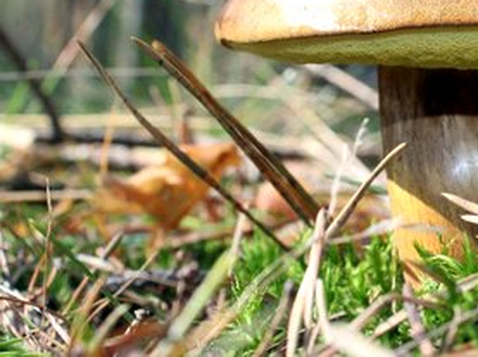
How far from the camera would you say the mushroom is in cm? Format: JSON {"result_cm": 22}
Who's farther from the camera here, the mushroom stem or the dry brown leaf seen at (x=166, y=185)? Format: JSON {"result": "dry brown leaf"}
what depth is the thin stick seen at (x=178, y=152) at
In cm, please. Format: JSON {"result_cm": 26}
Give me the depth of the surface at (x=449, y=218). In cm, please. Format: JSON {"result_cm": 26}
